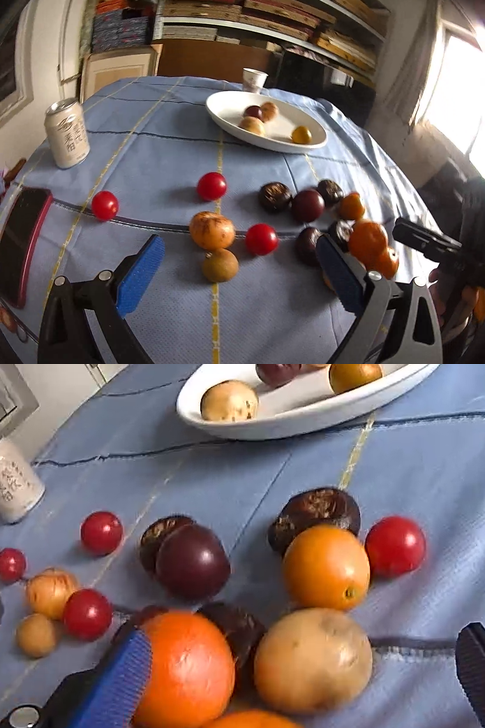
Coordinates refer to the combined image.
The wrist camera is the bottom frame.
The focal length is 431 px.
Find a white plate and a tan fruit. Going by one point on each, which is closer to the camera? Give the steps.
White plate: pixel (304, 427), depth ≈ 27.8 cm
Tan fruit: pixel (314, 660), depth ≈ 14.2 cm
Comparison: 14.2 < 27.8
Answer: tan fruit
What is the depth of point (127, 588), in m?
0.252
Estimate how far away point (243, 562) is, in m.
0.232
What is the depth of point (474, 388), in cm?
28.0
